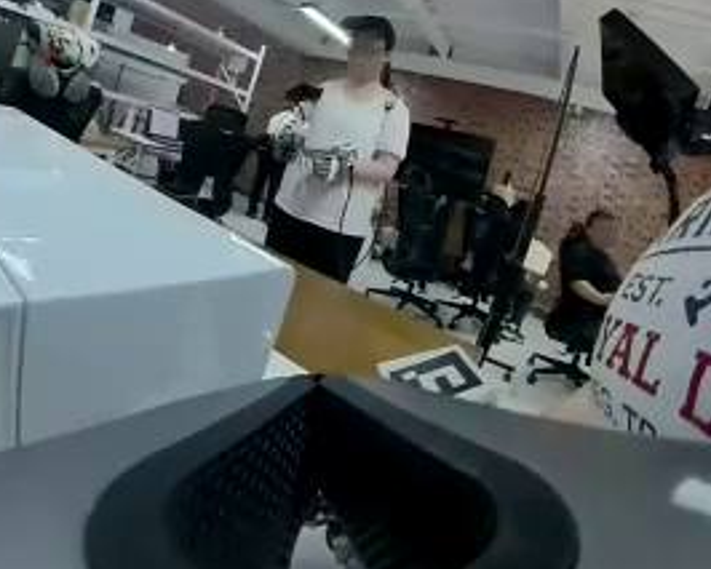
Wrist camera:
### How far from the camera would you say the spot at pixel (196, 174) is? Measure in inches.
109.7 inches

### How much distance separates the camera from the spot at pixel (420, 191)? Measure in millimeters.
3286 millimeters

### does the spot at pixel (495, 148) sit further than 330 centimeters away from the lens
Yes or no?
yes

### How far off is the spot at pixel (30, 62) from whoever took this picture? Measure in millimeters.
1182 millimeters

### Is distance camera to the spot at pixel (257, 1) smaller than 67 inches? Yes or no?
no

